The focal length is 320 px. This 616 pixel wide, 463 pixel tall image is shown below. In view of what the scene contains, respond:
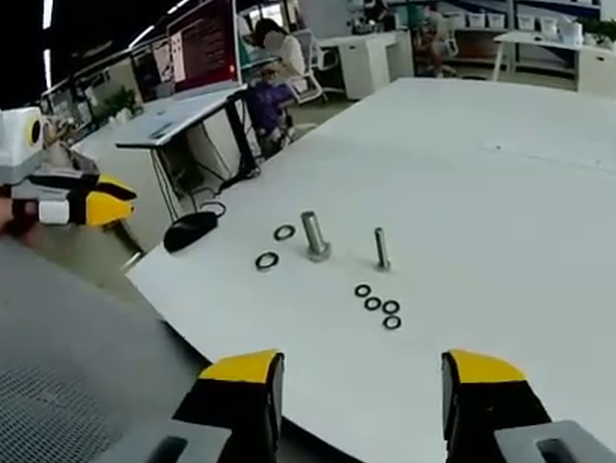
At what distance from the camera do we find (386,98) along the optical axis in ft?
3.107

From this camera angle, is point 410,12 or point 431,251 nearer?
point 431,251

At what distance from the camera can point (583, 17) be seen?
2.876m

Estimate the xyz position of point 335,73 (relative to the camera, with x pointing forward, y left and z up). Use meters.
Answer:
(4.220, -0.352, 2.317)

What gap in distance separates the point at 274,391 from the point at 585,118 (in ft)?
3.054

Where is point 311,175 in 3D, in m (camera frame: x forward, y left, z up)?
(0.625, -0.005, 0.111)

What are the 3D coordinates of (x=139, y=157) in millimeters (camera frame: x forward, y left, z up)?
(1698, 1043, 426)

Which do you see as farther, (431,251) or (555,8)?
(555,8)

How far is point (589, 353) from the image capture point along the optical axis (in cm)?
19.6

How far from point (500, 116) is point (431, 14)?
4533 millimetres

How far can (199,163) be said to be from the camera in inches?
91.79

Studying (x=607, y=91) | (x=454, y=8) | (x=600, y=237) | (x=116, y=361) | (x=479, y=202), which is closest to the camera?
(x=600, y=237)

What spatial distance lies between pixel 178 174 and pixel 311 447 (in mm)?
2430

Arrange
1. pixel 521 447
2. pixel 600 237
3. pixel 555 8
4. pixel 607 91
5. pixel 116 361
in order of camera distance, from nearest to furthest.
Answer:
pixel 521 447, pixel 600 237, pixel 116 361, pixel 607 91, pixel 555 8

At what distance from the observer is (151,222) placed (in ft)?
5.944

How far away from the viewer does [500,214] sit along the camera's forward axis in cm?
38.7

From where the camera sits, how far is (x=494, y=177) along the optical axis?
1.516ft

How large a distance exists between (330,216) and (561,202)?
0.368 meters

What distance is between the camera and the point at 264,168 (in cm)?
71.1

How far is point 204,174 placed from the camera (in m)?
2.375

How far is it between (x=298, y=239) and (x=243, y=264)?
0.091 m

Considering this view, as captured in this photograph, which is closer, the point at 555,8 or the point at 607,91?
the point at 607,91

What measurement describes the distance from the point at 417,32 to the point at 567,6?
10.087 feet
